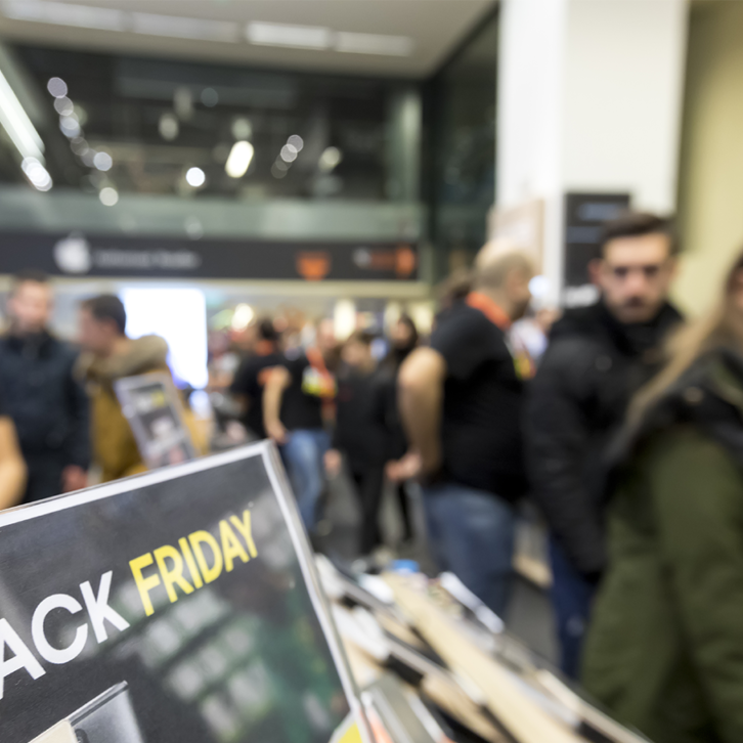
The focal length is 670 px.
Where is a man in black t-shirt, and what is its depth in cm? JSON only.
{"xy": [474, 424], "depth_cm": 214.6}
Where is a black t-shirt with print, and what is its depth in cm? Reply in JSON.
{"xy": [479, 405], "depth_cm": 215.2}
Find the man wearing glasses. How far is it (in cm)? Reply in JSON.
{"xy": [596, 404], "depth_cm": 185.5}
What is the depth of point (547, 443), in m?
1.875
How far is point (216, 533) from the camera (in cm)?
71.9
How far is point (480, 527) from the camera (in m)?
2.136
